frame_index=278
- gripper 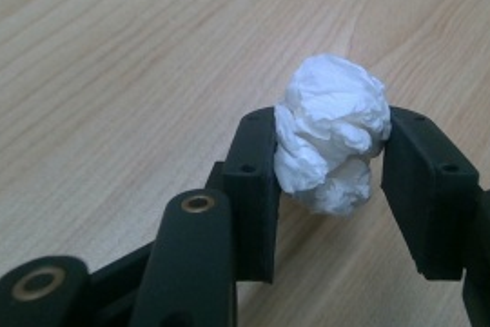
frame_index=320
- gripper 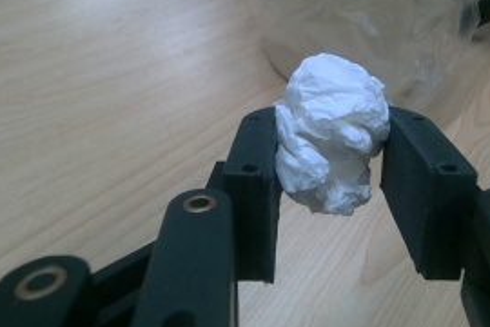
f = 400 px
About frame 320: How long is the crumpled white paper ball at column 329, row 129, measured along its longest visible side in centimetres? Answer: 4
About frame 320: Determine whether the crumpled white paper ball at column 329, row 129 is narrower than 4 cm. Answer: yes
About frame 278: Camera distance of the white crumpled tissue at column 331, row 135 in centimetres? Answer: 9
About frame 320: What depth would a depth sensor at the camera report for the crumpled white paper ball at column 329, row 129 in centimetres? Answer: 9
